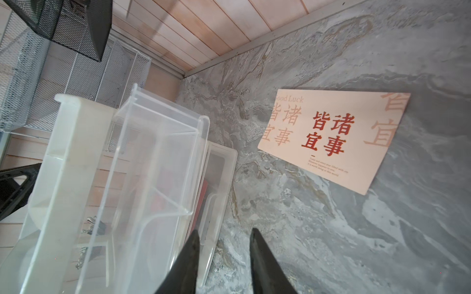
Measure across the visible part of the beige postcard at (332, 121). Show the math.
Real size: about 14.6 cm
Edges: (276, 98), (389, 145)
Size in the image = sqrt((389 - 276)^2 + (145 - 98)^2) = 122 px
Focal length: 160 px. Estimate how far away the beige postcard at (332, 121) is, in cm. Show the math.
Distance = focal length * real size / size in the image = 160 * 14.6 / 122 = 19.1 cm
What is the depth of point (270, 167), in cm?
24.4
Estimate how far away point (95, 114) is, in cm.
18.1
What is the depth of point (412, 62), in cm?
15.0
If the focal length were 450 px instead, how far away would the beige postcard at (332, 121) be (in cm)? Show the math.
Distance = focal length * real size / size in the image = 450 * 14.6 / 122 = 53.9 cm
